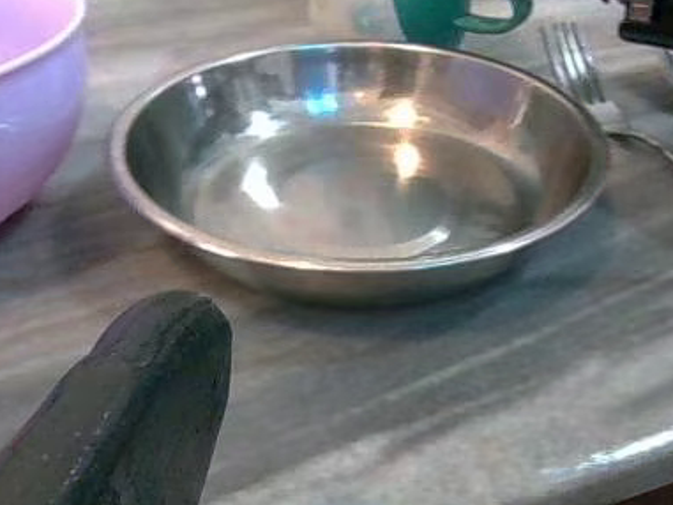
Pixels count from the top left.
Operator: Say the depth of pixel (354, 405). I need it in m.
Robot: 0.179 meters
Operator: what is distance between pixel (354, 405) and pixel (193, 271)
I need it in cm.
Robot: 7.2 centimeters
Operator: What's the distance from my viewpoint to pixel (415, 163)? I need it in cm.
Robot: 26.5 centimeters
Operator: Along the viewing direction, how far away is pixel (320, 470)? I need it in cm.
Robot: 16.4 centimeters
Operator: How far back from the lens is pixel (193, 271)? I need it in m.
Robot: 0.223 meters
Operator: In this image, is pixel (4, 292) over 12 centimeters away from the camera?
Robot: yep
